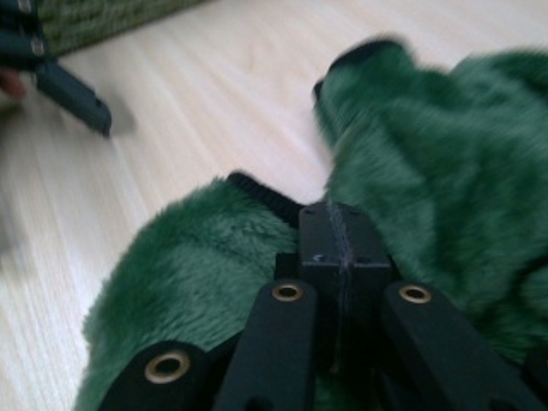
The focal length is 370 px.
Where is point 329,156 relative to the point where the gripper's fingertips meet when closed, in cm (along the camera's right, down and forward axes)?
(1.3, -3.0, 7.0)

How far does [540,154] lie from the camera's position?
88mm

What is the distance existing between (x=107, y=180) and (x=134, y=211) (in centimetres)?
2.8

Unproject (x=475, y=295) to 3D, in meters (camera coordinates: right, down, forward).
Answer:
(0.050, 0.022, 0.089)

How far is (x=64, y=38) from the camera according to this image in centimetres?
25.3

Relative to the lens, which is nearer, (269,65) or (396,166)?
(396,166)

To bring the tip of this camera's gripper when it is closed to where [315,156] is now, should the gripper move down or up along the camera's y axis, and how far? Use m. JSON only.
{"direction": "up", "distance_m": 0.030}

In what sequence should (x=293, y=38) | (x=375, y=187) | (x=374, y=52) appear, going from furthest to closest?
(x=293, y=38), (x=374, y=52), (x=375, y=187)

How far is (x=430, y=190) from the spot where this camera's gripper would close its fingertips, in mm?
33

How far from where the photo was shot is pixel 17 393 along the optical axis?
0.144 metres

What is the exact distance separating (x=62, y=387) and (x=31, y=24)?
17.3cm

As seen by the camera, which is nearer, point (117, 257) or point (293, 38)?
point (117, 257)

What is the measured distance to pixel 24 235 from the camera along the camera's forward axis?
0.605 feet

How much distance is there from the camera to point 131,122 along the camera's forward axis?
0.218 metres

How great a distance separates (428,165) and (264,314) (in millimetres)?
71

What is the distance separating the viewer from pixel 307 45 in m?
0.232

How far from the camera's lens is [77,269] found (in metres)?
0.169

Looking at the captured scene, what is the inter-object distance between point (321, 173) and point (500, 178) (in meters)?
0.088

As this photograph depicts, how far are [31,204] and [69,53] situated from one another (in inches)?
5.14

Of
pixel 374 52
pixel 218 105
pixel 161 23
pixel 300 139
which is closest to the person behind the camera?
pixel 374 52

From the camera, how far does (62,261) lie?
0.173 meters

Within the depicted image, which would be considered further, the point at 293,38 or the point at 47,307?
the point at 293,38

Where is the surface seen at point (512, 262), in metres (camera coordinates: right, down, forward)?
(0.057, 0.014, 0.085)

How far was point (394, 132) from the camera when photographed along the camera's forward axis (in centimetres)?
11.0

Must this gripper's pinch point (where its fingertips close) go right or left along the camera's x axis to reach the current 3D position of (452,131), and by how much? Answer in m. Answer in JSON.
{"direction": "right", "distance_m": 0.038}

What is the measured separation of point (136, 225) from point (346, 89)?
0.113 metres

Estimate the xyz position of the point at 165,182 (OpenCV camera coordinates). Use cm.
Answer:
(-5.4, -1.2, 18.9)
